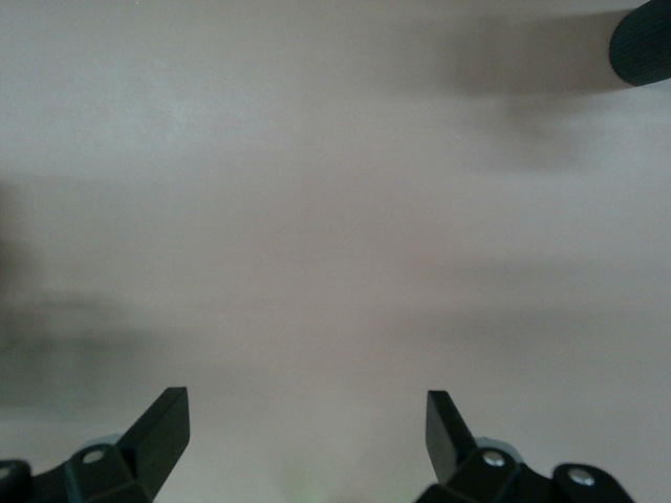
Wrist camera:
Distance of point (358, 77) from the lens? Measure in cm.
54.0 cm
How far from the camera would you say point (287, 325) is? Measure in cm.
61.6 cm
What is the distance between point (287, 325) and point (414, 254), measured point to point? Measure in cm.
21.8 cm
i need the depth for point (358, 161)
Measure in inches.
22.2 in
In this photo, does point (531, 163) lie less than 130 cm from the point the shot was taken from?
Yep
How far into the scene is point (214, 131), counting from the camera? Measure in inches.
21.9 in
